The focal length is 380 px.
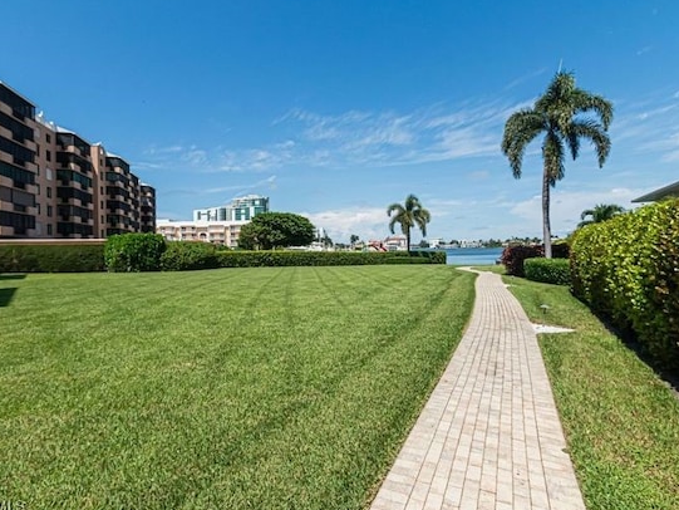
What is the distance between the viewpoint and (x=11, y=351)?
5931mm

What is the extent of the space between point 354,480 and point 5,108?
48487 mm

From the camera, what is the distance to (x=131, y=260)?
26.3 m

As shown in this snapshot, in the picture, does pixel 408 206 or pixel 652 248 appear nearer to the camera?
pixel 652 248

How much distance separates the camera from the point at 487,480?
113 inches

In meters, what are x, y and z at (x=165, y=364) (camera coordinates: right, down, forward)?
(-2.51, 1.58, 5.43)

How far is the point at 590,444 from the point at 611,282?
5.21 metres

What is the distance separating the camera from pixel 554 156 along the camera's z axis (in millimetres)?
22113

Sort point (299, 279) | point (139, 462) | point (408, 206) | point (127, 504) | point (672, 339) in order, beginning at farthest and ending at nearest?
point (408, 206)
point (299, 279)
point (672, 339)
point (139, 462)
point (127, 504)

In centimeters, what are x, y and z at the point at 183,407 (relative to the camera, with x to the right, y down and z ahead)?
(-165, 162, 401)

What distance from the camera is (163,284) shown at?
16.3 metres

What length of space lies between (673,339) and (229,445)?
565 centimetres

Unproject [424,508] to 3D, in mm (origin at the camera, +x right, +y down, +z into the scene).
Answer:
(574, 1703, 2541)

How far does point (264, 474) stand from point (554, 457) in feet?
7.84

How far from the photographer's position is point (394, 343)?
6605 millimetres

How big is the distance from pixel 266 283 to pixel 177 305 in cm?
689

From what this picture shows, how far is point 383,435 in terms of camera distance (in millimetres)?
3474

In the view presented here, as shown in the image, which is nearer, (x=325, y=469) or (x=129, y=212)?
(x=325, y=469)

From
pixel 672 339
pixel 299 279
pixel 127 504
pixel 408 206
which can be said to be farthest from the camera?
pixel 408 206

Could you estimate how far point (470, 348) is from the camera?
21.8 feet

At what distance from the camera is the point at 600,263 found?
27.6 feet

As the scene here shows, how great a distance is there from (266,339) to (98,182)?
6334cm
